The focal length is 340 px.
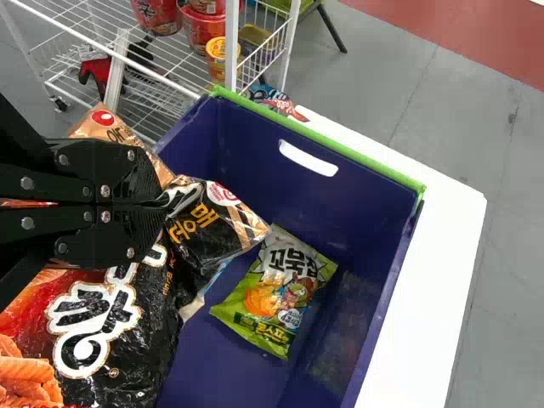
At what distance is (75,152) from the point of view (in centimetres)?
12.3

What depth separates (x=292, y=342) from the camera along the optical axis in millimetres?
404

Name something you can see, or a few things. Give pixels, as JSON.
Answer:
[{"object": "snack bag", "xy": [127, 348]}]
